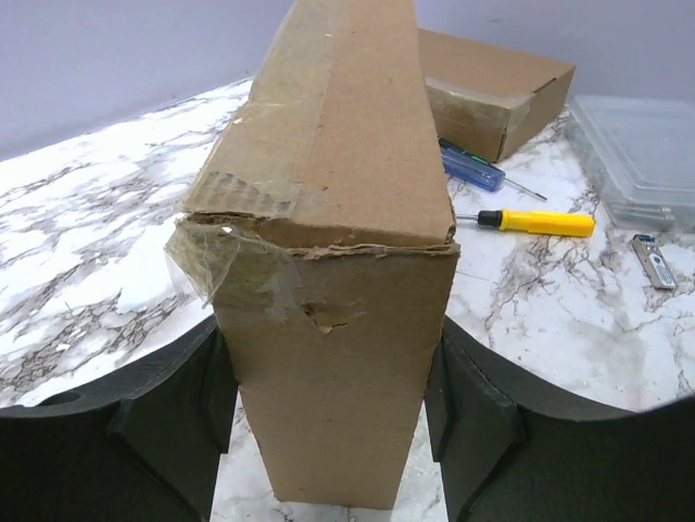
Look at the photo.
Would shifting the gripper to the right, as the camera sees it, shrink its sideways misalignment with the yellow-handled screwdriver at (x=536, y=222)?
yes
Someone sees this photo directly on a screen. Which half, left or right, should they look at to find the blue screwdriver at (x=471, y=169)?
right
From the camera's view, if a tape measure were pulled out from the gripper to reach the yellow-handled screwdriver at (x=536, y=222), which way would it extend, left or right?
right
